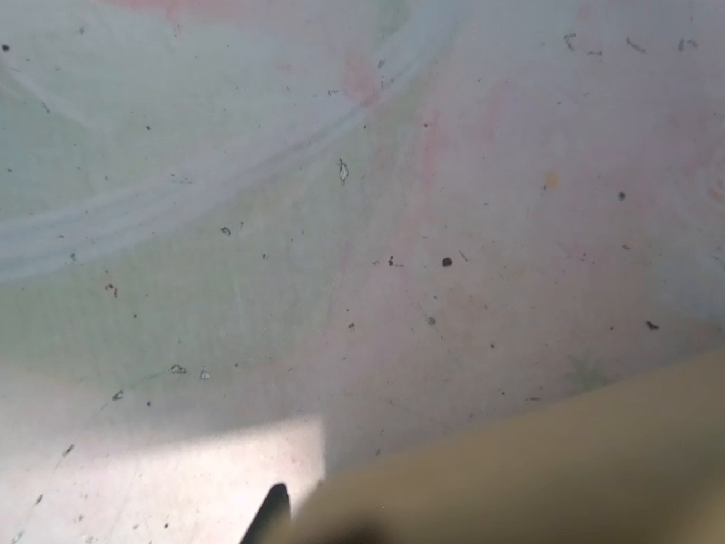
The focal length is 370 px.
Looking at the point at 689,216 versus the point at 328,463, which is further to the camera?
the point at 689,216

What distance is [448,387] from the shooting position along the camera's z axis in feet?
0.484

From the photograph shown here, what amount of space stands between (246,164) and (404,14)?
83 mm

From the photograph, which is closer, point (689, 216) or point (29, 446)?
point (29, 446)

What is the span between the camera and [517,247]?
0.156m

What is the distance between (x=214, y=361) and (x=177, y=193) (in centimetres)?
5.8

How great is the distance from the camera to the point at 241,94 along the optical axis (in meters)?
0.137

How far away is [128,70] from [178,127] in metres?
0.025

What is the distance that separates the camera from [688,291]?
0.170 meters

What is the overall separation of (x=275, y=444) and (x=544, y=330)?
0.373 ft

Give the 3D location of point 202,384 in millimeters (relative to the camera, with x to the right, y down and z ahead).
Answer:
(-57, 38, 131)

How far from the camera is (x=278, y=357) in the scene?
136mm

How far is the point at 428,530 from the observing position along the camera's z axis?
75 mm

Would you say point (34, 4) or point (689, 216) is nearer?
point (34, 4)

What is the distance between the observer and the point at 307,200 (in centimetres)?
14.0

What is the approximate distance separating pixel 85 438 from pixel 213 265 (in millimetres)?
70

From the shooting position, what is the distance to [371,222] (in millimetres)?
144

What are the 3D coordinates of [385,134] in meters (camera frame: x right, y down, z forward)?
(0.008, -0.049, 0.147)

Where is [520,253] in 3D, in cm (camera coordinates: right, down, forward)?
(6.3, -0.6, 15.6)

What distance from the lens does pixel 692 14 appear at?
0.576ft
